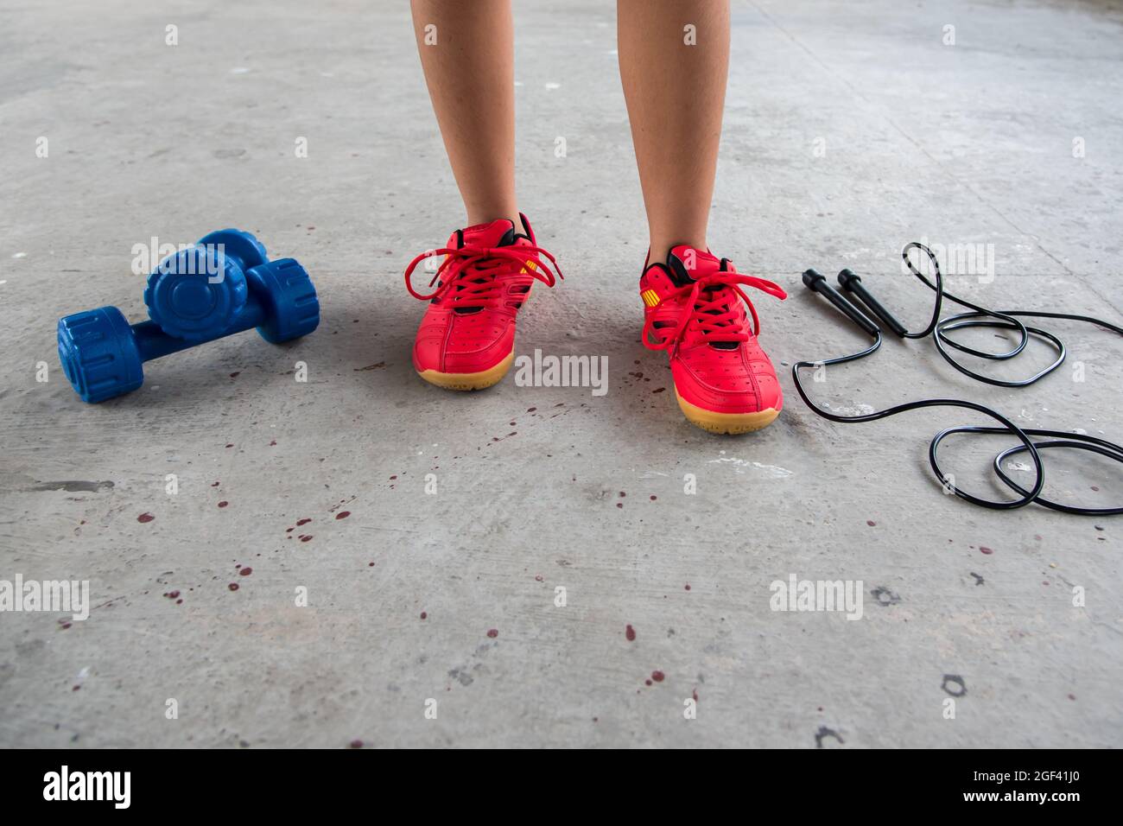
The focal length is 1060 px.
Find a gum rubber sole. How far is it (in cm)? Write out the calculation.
Position in the image: (726, 418)
Endpoints: (683, 414), (774, 421)
Span in pixels = sqrt((774 - 683)^2 + (421 - 414)^2) = 91 px
Actual span: about 8.0 cm
Distance = focal length * actual span / span in pixels = 1060 * 8.0 / 91 = 93.2 cm
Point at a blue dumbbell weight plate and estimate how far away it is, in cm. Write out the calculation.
Position in the image: (195, 294)
Endpoints: (149, 317), (242, 270)
Span in pixels = sqrt((242 - 149)^2 + (317 - 270)^2) = 104 px
Actual span: about 9.2 cm
Distance = focal length * actual span / span in pixels = 1060 * 9.2 / 104 = 93.8 cm
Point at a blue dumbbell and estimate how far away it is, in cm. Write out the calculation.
Position in the image: (189, 313)
Endpoints: (63, 362), (303, 268)
Span in pixels = sqrt((303 - 63)^2 + (362 - 268)^2) = 258 px
Actual span: about 23.2 cm
Distance = focal length * actual span / span in pixels = 1060 * 23.2 / 258 = 95.3 cm
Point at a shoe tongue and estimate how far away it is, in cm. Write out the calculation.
Position in the image: (693, 271)
Endpoints: (682, 244), (731, 348)
Span in pixels = sqrt((731 - 682)^2 + (348 - 244)^2) = 115 px
Actual span: about 10.8 cm
Distance = focal length * actual span / span in pixels = 1060 * 10.8 / 115 = 99.5 cm
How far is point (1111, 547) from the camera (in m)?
0.821
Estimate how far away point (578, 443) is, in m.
0.931
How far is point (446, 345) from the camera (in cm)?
99.0
